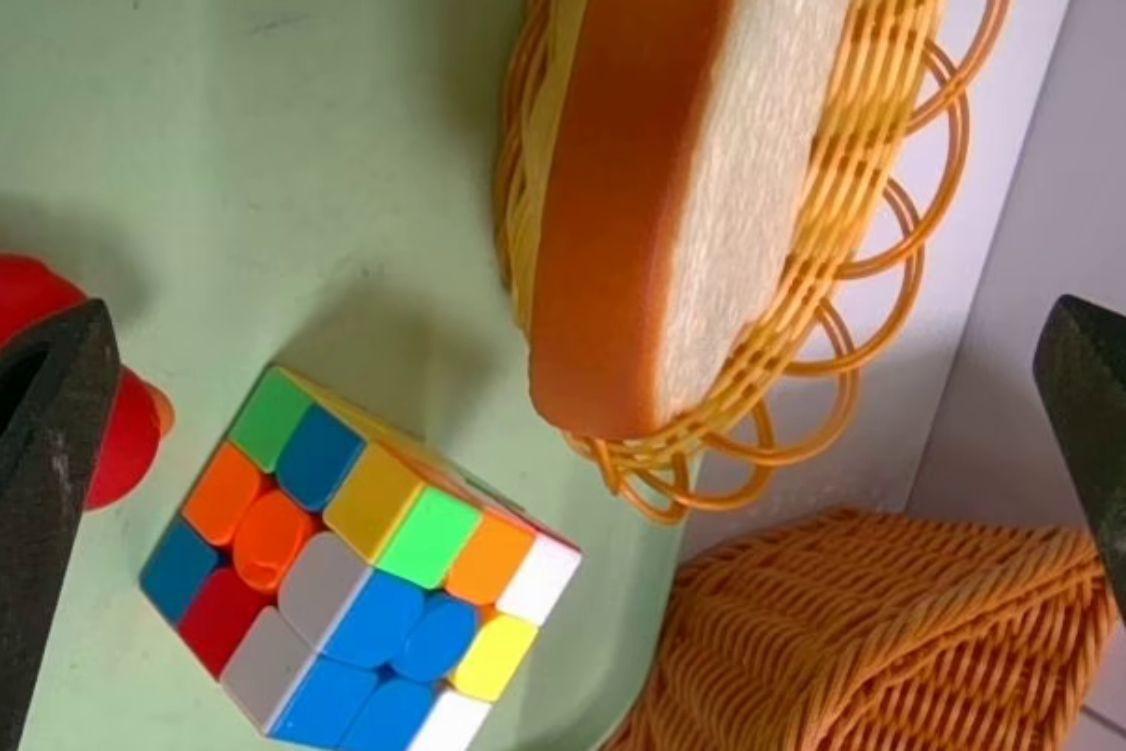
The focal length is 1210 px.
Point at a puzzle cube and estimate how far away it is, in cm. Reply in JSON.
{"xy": [355, 584], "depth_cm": 21.7}
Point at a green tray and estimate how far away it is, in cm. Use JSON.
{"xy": [138, 71], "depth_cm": 21.0}
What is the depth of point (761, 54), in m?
0.179
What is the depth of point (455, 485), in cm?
23.4
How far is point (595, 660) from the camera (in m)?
0.378
